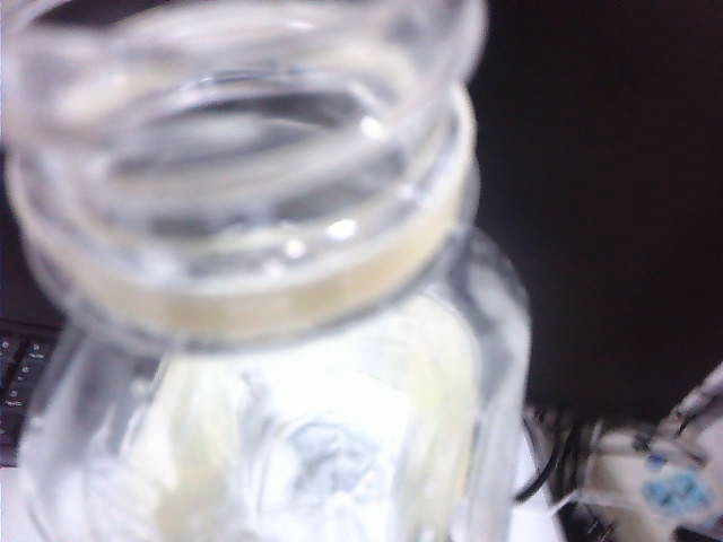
Prompt: the depth at the capless bottle at (x=244, y=147)?
Response: 33.3cm

Prompt: At what distance from the camera does the surface at (x=609, y=43) appear?
Response: 18.9cm

Prompt: Is the surface at (x=557, y=76) nearer the camera than the surface at (x=109, y=216), or is it the reverse?
Response: the surface at (x=557, y=76)

Prompt: How far is the surface at (x=524, y=270) from where the picture was taken?
Response: 26.9cm

Prompt: Distance of the surface at (x=582, y=256) from the lens?
Response: 26.3cm

Prompt: Estimate depth: the surface at (x=36, y=129).
Response: 32.1cm

Prompt: What is the depth value of the surface at (x=540, y=297)?
Response: 28.4cm

Prompt: what is distance between the surface at (x=540, y=297) and the capless bottle at (x=244, y=147)
Response: 20.5cm

